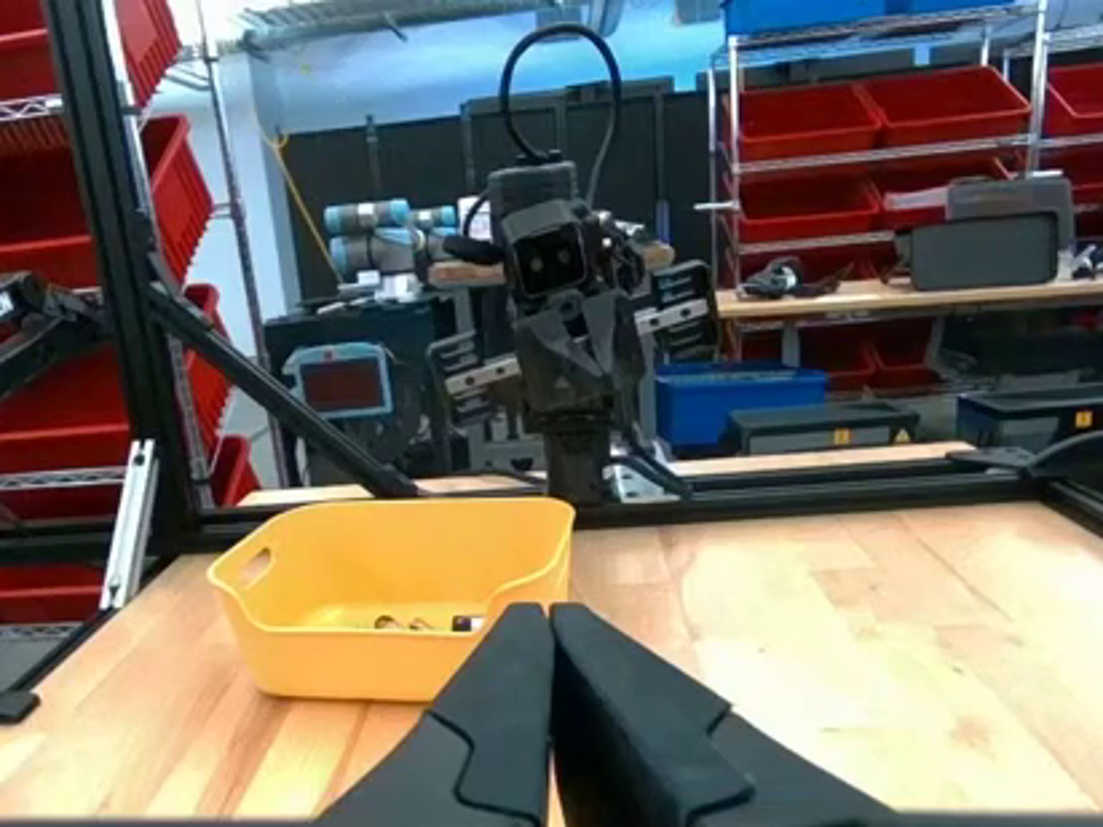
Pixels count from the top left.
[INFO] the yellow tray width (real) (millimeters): 184
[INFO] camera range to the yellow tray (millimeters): 569
